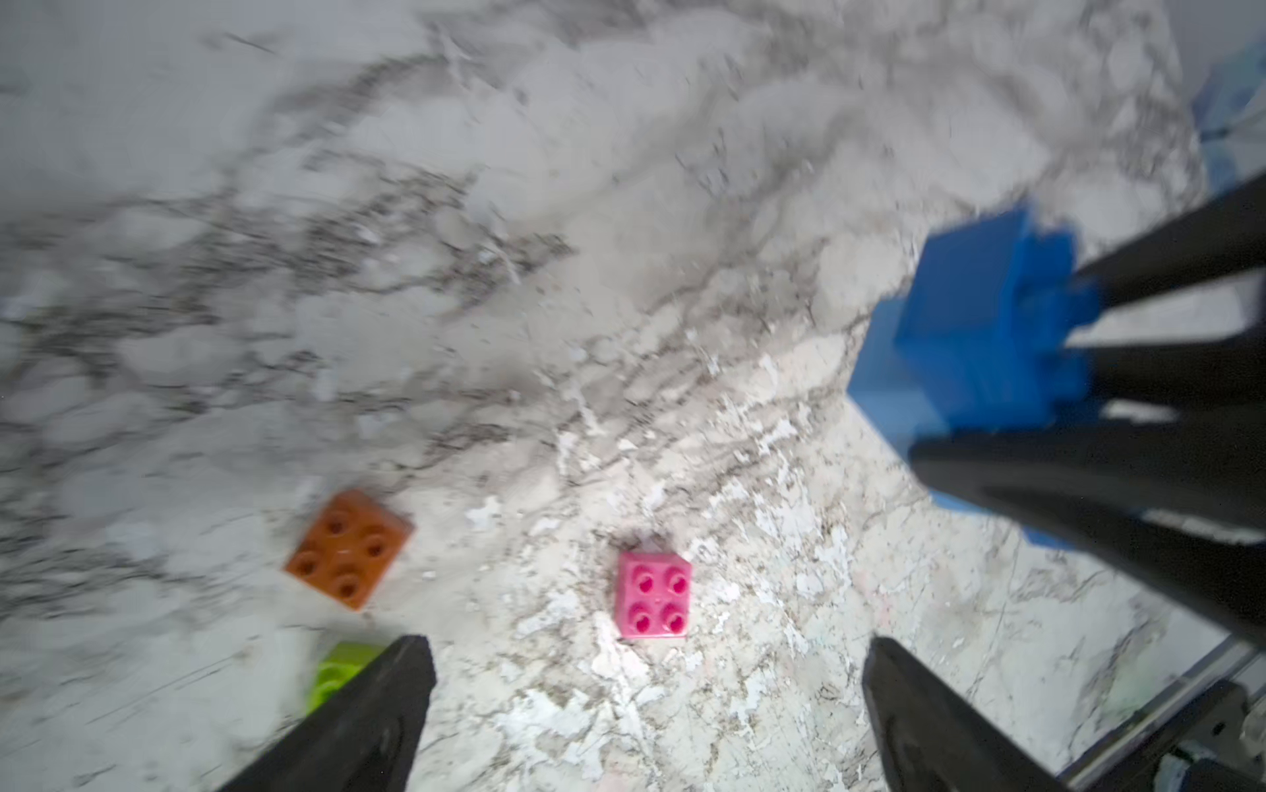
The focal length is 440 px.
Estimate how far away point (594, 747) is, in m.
0.213
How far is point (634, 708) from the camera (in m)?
0.219
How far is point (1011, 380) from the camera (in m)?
0.077
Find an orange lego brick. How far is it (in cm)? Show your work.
Position in the image: (353, 540)
Edges: (312, 524), (385, 571)
Size in pixels = √((385 − 312)² + (571 − 524)²) = 87 px
Real size ≈ 3.2 cm
Depth = focal length × real size / size in pixels = 440 × 3.2 / 87 = 16.2 cm
